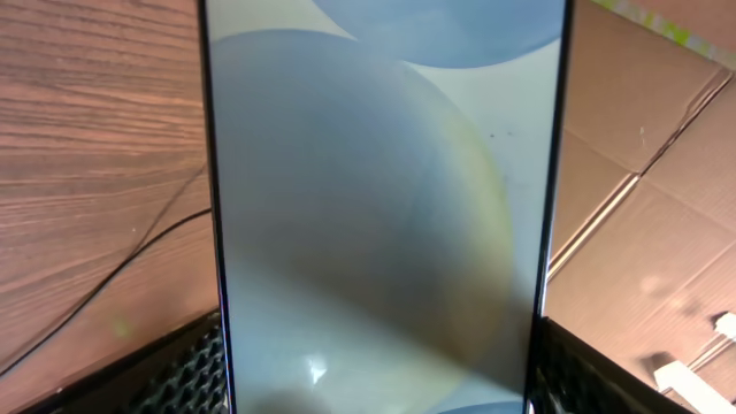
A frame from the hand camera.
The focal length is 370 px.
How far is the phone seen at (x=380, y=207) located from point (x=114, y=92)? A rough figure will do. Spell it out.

twenty-seven centimetres

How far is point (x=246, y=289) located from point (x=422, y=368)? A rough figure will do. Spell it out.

five centimetres

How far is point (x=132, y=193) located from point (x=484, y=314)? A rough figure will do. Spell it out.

thirty-four centimetres

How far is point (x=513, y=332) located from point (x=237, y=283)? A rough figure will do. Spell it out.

six centimetres

